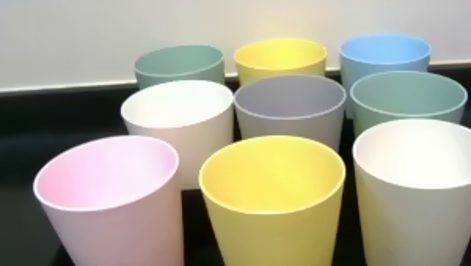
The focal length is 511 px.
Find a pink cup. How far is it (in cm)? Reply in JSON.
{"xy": [112, 213], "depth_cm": 24.8}
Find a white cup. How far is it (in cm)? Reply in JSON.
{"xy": [424, 192], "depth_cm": 24.6}
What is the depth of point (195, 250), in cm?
34.9
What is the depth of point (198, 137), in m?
0.330
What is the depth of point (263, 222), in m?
0.242
